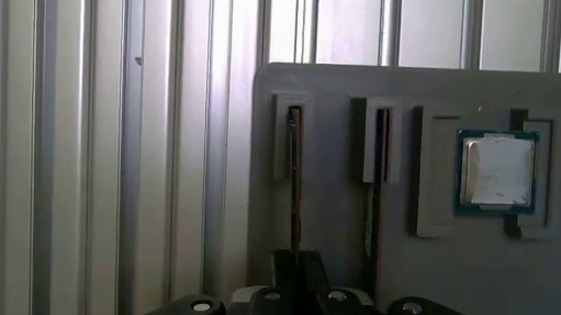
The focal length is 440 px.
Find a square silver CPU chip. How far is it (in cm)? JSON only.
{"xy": [497, 160], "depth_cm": 18.8}
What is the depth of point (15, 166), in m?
0.200
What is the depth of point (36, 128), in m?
0.199
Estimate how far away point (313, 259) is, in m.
0.154
